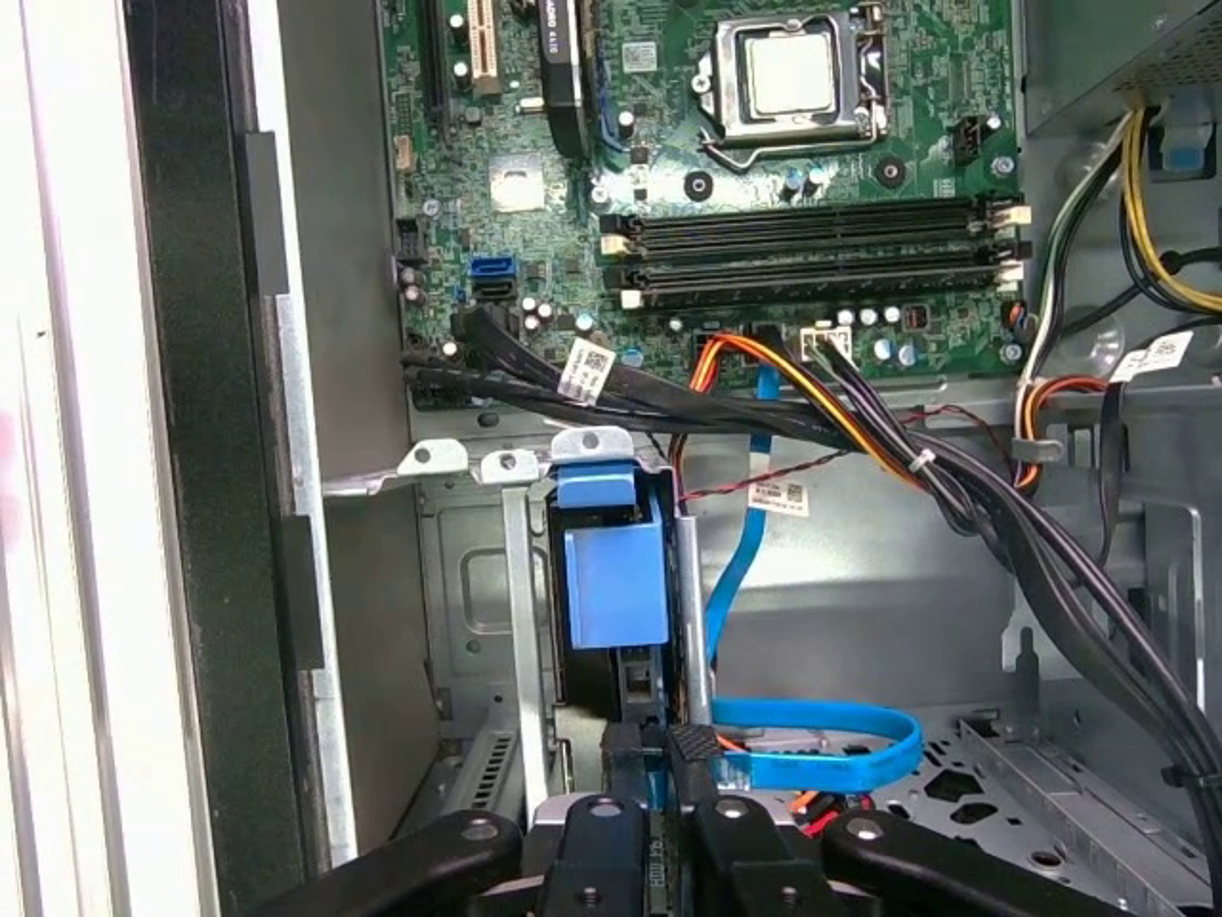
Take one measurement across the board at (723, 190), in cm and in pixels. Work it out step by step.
Actual span ~ 24.5 cm
Endpoints: (394, 190), (1018, 190)
Apparent span = 1018 - 394 = 624 px
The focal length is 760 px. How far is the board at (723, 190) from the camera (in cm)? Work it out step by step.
Distance = focal length * actual span / apparent span = 760 * 24.5 / 624 = 29.8 cm
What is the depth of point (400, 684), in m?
0.27
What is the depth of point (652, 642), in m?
0.17
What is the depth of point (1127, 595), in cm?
30.7
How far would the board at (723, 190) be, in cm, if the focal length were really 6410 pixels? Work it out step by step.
Distance = focal length * actual span / apparent span = 6410 * 24.5 / 624 = 251.7 cm
